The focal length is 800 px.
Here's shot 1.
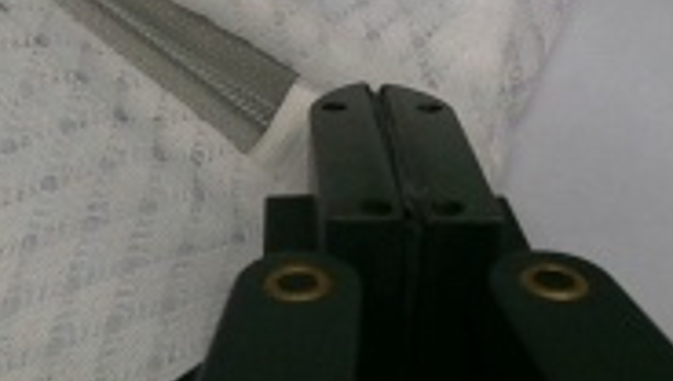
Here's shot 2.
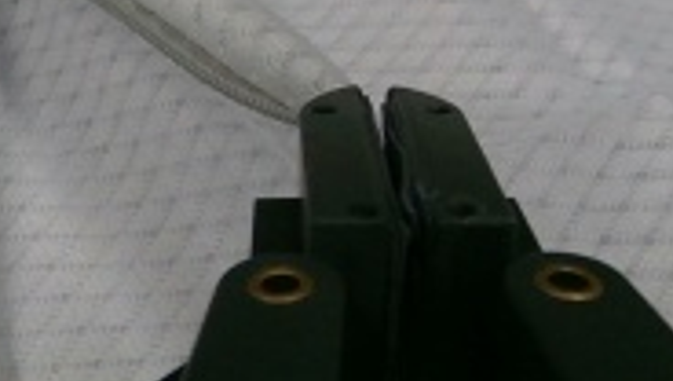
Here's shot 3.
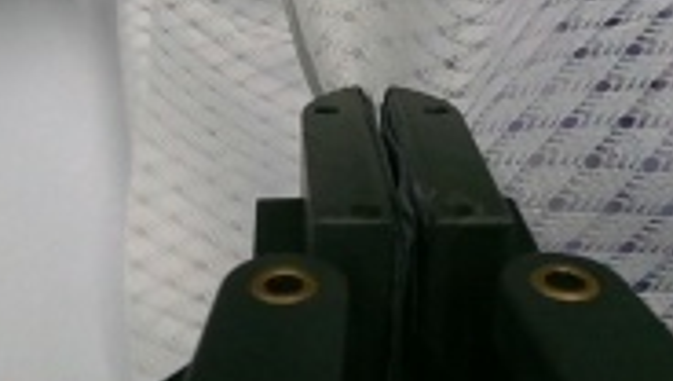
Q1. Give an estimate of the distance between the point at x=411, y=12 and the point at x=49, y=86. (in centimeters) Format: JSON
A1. {"estimate_cm": 10.0}

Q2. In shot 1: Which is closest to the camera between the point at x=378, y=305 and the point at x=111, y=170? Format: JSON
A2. {"estimate": "point at x=378, y=305"}

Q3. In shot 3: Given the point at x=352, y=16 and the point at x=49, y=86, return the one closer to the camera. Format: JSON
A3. {"estimate": "point at x=352, y=16"}

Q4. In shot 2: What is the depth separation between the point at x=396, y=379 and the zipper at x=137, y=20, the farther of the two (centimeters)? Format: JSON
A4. {"estimate_cm": 7.7}

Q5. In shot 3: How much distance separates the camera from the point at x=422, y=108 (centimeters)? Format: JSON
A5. {"estimate_cm": 10.1}

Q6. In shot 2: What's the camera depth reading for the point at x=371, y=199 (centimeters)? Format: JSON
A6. {"estimate_cm": 8.2}

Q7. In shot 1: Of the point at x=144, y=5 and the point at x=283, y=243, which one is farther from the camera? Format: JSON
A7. {"estimate": "point at x=144, y=5"}

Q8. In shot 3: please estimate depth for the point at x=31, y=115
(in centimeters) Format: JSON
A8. {"estimate_cm": 20.5}

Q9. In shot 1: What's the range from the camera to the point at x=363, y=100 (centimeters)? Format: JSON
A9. {"estimate_cm": 9.1}

